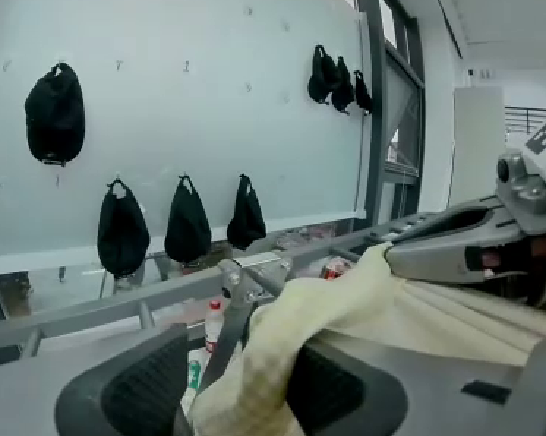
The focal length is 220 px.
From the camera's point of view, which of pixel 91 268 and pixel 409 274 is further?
pixel 91 268

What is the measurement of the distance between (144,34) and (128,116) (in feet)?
0.795

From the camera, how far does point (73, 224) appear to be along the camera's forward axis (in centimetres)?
41.9

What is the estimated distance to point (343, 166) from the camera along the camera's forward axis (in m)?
1.112

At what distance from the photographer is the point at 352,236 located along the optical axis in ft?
1.237

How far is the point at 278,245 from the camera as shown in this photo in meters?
1.184

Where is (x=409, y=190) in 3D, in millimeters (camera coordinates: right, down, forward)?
(1206, -231, 1856)

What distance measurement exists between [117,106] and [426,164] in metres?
2.136

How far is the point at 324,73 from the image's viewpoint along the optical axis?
2.778 ft

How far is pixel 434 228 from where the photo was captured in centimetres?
19.5

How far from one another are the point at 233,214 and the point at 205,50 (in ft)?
1.749

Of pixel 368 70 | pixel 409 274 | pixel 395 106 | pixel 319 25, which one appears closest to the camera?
pixel 409 274

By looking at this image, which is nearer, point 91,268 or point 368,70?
point 91,268

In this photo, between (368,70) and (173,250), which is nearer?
(173,250)

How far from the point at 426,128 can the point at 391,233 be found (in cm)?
184.3

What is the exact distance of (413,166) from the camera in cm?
176.5

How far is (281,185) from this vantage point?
2.822 feet

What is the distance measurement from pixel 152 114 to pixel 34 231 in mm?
435

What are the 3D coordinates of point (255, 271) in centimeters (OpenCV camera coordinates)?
(-1.8, 5.8, 23.6)

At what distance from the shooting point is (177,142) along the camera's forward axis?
0.564m

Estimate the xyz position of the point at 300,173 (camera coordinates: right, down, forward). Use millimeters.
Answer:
(117, -184, 916)

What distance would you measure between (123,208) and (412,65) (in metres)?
2.401

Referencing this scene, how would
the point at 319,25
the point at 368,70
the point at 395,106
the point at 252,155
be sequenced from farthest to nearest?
the point at 395,106 → the point at 368,70 → the point at 319,25 → the point at 252,155
